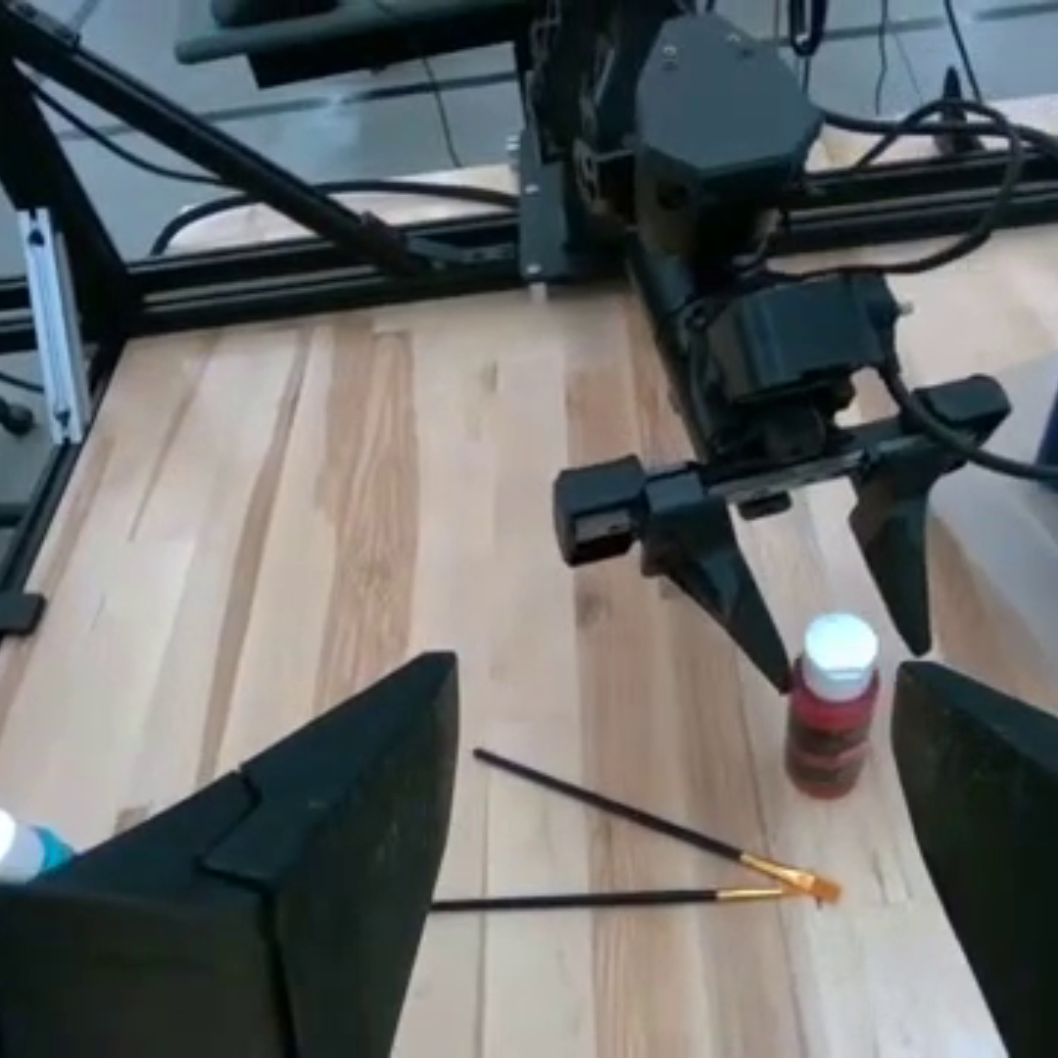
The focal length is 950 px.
Width-wise, the red bottle comes in at 3 cm.
The z-distance from the camera to the red bottle is 35 cm.
